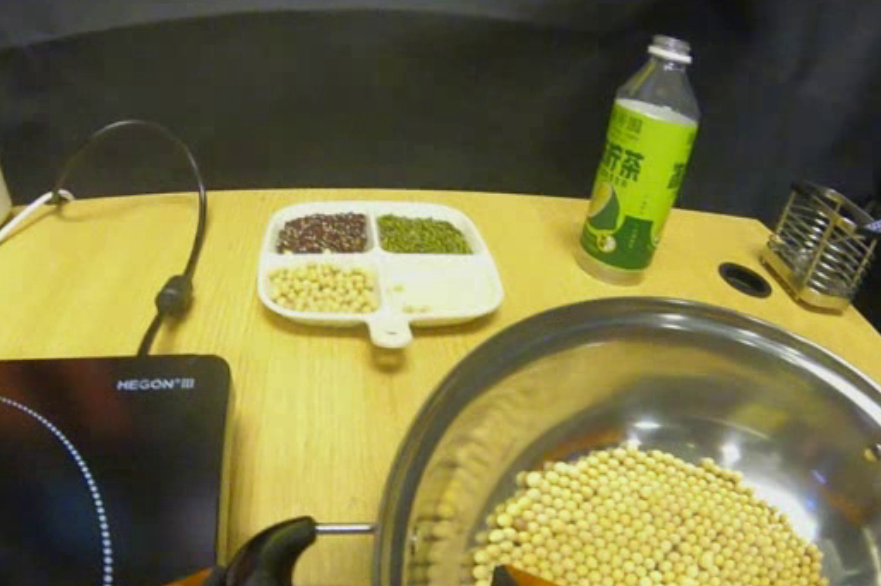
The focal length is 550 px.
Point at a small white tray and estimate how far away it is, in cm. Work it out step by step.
Location: (436, 288)
Edge pixels: (256, 275), (497, 275)
Span in the image = 497 − 256 = 241 px
True span ≈ 15.5 cm
Depth = focal length × true span ÷ span in the image = 550 × 15.5 ÷ 241 = 35.4 cm
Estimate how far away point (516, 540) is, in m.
0.185
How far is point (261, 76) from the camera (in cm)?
47.2
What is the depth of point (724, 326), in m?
0.207
